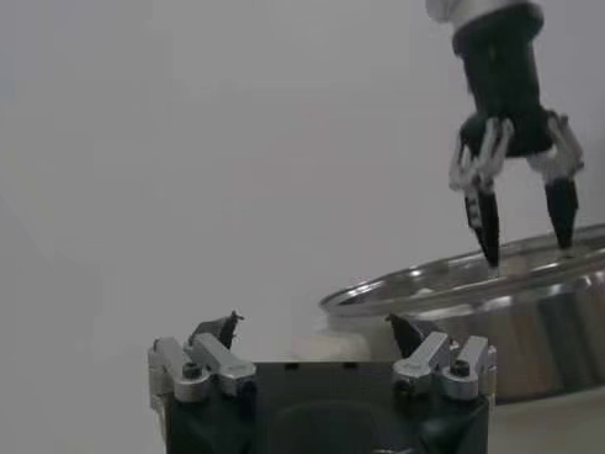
distance camera to point 238,254 (millimetres) = 617
less depth (point 170,262 vs point 592,163) = point 170,262
point 104,68 camera distance (millimetres) = 591
